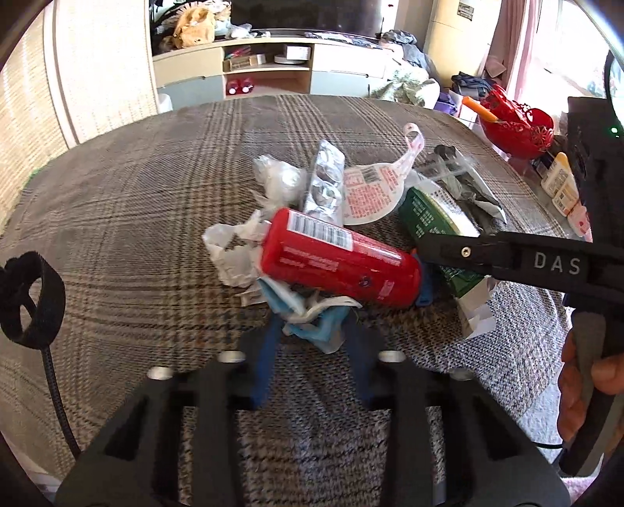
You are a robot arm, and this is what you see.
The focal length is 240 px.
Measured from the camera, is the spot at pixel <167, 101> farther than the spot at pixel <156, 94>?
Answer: Yes.
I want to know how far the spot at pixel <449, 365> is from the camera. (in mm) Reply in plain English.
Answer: 123 mm.
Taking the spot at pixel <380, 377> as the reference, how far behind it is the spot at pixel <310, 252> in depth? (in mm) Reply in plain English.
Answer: About 35 mm.
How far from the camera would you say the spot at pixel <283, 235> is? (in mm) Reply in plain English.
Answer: Roughly 104 mm from the viewpoint.
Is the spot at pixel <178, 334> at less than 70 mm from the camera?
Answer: No.
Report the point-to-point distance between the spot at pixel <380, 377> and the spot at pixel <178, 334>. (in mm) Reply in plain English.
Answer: My estimate is 115 mm.
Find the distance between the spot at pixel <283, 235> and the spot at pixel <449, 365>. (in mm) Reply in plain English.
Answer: They're about 130 mm apart.
